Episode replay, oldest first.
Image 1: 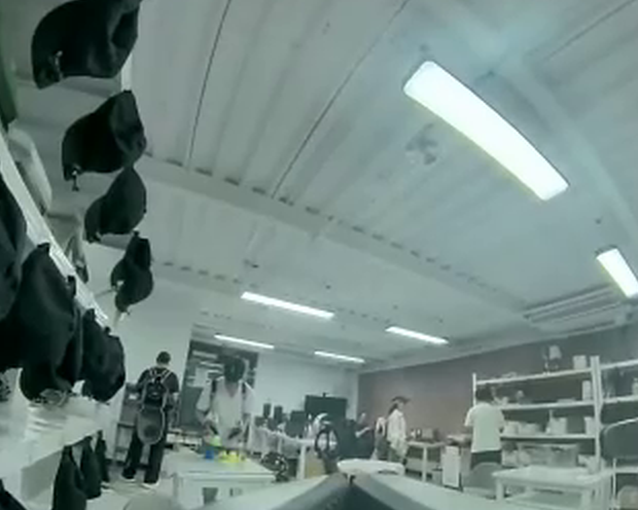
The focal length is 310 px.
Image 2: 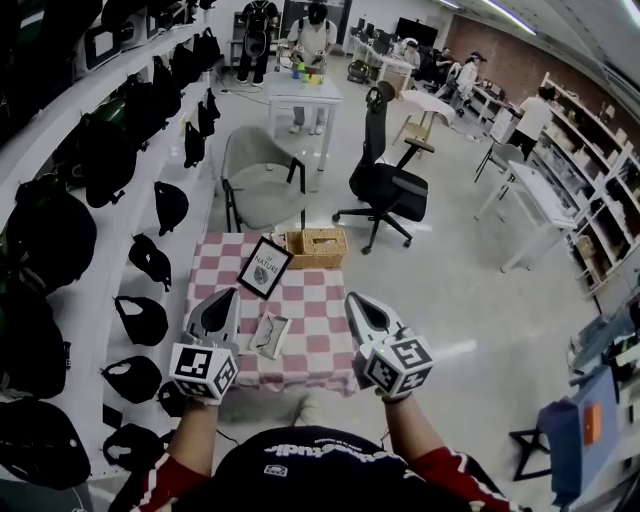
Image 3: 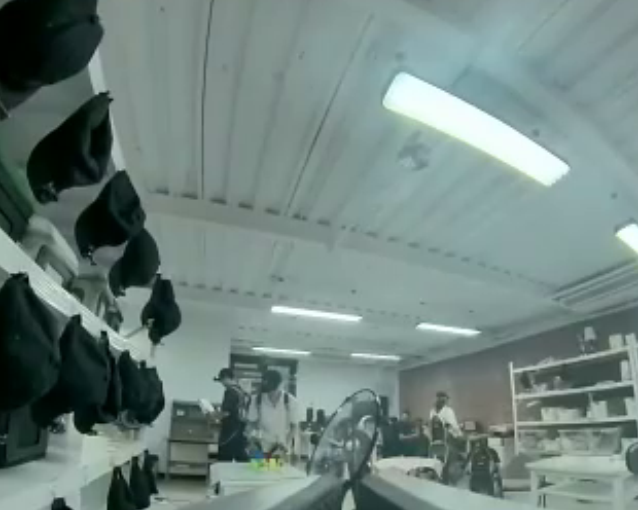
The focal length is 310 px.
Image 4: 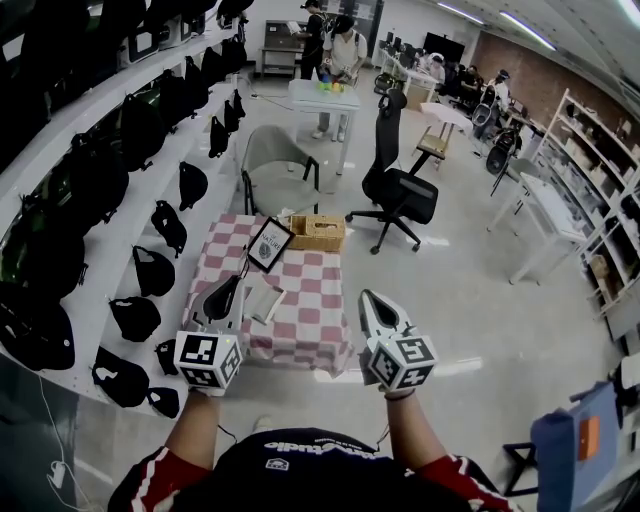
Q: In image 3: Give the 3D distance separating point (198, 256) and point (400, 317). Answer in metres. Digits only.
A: 3.11
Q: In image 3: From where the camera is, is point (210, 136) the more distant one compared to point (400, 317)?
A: no
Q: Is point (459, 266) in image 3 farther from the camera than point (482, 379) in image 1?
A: no
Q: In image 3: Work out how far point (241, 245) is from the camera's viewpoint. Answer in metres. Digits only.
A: 3.31
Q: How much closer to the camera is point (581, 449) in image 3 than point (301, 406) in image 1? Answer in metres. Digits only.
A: 2.36
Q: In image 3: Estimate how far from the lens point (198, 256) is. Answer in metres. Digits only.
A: 3.52
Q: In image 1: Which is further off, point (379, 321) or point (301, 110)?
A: point (379, 321)
